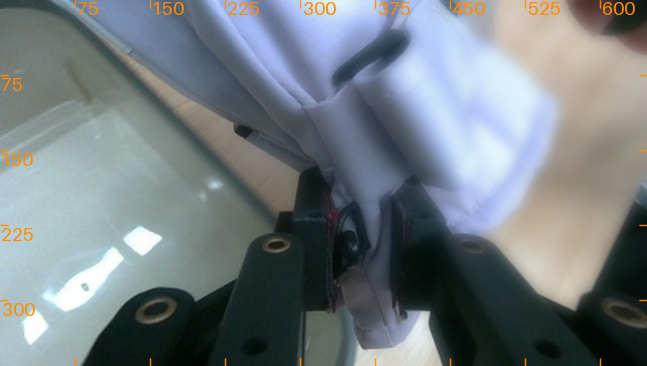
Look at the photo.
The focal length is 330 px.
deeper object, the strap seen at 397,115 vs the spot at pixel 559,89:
The spot at pixel 559,89
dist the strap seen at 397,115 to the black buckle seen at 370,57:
0.6 inches
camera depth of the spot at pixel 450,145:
2.9 inches
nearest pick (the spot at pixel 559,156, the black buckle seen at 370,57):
The black buckle seen at 370,57
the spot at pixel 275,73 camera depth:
3.1 inches
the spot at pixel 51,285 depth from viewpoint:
8.0 inches
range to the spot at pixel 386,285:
3.7 inches
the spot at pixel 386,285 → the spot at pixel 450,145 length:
1.7 inches
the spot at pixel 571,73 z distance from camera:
14.1 inches
